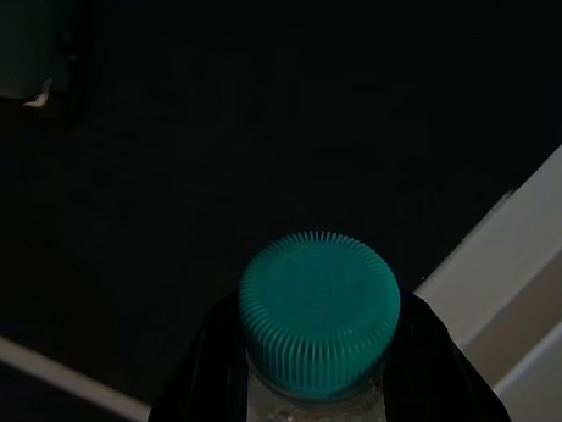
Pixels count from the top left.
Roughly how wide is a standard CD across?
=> A standard CD is about 12 centimetres across.
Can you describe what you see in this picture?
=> A ridged teal cap on what looks like a clear bottle sits between dark gripper fingers, with a very dark surface behind it and pale strips near the lower corners.
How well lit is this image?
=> Very dim and dark overall.
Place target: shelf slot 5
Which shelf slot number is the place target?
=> The place target is shelf slot 5.
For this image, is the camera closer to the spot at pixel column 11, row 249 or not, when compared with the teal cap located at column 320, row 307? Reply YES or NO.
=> NO
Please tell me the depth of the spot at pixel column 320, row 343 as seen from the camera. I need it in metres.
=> The camera sees the spot at pixel column 320, row 343 at a depth of 0.078 m.
